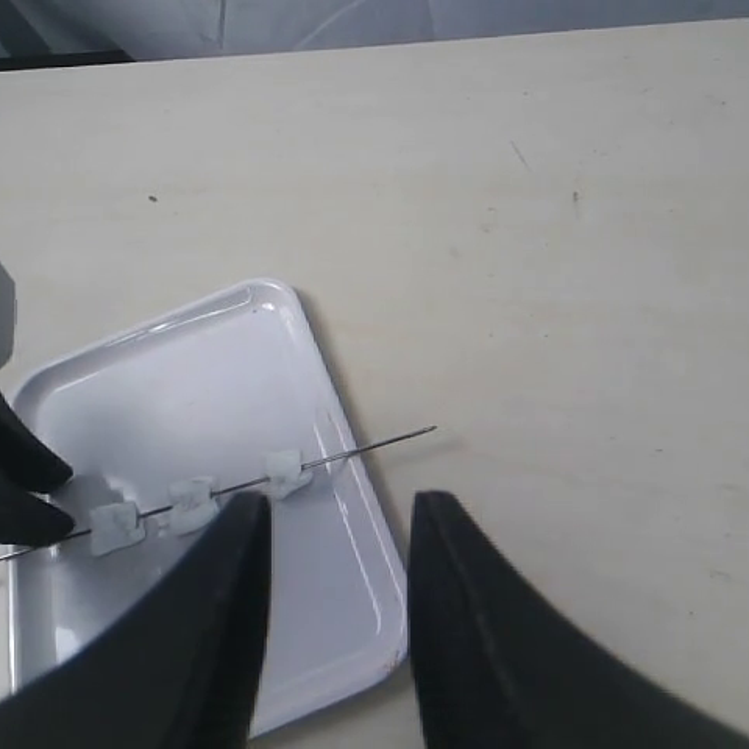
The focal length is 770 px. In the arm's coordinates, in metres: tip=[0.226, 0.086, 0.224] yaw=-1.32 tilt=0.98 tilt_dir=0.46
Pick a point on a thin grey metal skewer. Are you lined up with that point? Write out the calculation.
Thin grey metal skewer: pixel (401, 437)
Going straight down, the gripper lands at: (508, 746)
Error right in the image ≈ -0.041 m
Error up in the image ≈ 0.149 m
Image right, in the arm's axes = (cos(yaw), sin(yaw)) = (cos(-1.32), sin(-1.32)) = (0.248, -0.969)
Image up, in the arm's axes = (-sin(yaw), cos(yaw)) = (0.969, 0.248)
Move = error right × image right + error up × image up = -0.041 × (0.248, -0.969) + 0.149 × (0.969, 0.248) = (0.134, 0.077) m
New position = tip + move = (0.226, 0.086) + (0.134, 0.077) = (0.360, 0.163) m
Distance to move = √(0.134² + 0.077²) = 0.155 m
Lined up (within 0.02 m)? 0.155 ≥ 0.02, so no
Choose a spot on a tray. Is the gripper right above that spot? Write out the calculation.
Tray: pixel (214, 386)
Going straight down, the gripper lands at: (508, 746)
Error right in the image ≈ -0.157 m
Error up in the image ≈ 0.198 m
Image right, in the arm's axes = (cos(yaw), sin(yaw)) = (cos(-1.32), sin(-1.32)) = (0.248, -0.969)
Image up, in the arm's axes = (-sin(yaw), cos(yaw)) = (0.969, 0.248)
Move = error right × image right + error up × image up = -0.157 × (0.248, -0.969) + 0.198 × (0.969, 0.248) = (0.153, 0.201) m
New position = tip + move = (0.226, 0.086) + (0.153, 0.201) = (0.379, 0.287) m
Distance to move = √(0.153² + 0.201²) = 0.253 m
Lined up (within 0.02 m)? 0.253 ≥ 0.02, so no
